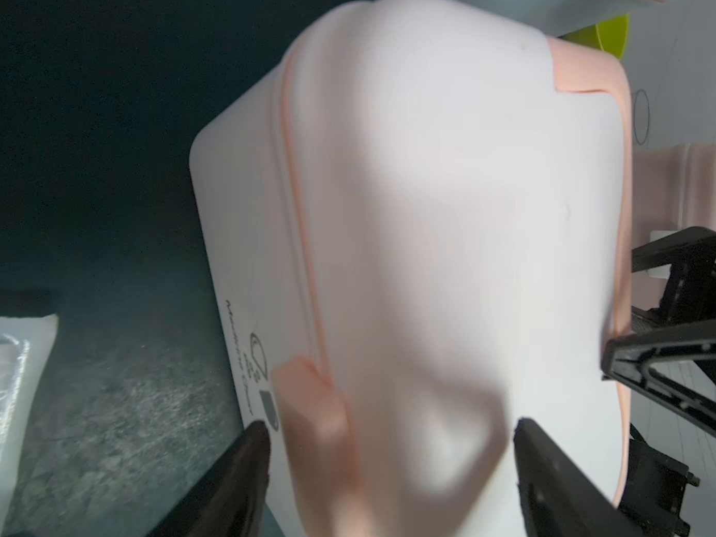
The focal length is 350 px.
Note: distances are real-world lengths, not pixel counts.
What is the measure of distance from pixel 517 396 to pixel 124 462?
184 mm

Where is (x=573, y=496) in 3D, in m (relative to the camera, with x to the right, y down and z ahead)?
(0.043, 0.042, 0.066)

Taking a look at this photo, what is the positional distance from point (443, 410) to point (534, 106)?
3.16 inches

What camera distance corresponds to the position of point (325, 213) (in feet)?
0.256

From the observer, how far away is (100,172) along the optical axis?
0.536ft

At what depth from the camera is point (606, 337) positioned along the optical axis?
0.137 metres

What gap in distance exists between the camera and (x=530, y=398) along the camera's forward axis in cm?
10.9

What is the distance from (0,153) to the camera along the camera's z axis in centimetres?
14.6

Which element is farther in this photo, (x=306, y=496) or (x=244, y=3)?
(x=244, y=3)

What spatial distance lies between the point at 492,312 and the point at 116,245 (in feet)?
0.546

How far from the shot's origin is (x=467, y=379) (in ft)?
0.302

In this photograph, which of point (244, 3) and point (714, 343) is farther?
point (244, 3)

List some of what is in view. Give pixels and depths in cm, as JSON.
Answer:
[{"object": "peach latch", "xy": [313, 415], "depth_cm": 9.0}]

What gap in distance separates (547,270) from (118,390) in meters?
0.192

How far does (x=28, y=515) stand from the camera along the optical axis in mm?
165

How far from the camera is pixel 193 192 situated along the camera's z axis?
18.4cm

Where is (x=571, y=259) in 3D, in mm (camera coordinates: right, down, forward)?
(72, -3, 110)

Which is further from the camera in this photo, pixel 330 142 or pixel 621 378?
pixel 621 378
